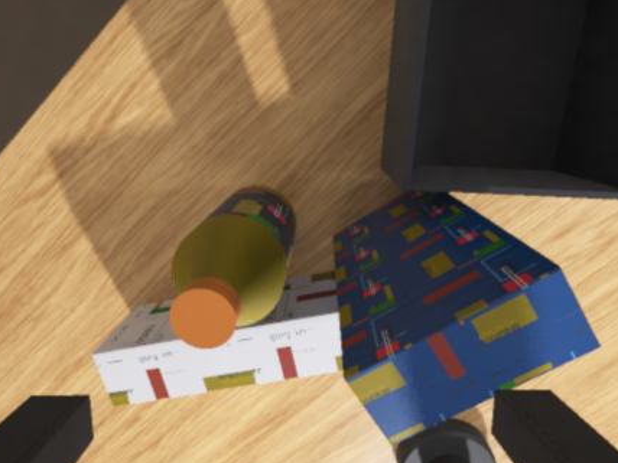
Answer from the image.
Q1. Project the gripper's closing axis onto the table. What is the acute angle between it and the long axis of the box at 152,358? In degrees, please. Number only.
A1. 12

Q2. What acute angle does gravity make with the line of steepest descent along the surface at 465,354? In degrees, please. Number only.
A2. 90

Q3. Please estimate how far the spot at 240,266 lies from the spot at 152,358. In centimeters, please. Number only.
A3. 13.6

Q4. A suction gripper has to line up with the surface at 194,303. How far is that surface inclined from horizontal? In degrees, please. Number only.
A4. 0

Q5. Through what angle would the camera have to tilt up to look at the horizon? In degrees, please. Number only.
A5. 73

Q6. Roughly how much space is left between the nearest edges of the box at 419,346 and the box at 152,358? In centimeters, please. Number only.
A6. 0.7

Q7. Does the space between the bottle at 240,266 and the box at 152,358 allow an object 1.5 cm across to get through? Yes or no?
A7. yes

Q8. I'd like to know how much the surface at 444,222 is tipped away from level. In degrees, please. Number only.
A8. 90

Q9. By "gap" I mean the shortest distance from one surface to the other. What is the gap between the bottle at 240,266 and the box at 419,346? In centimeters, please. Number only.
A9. 3.0

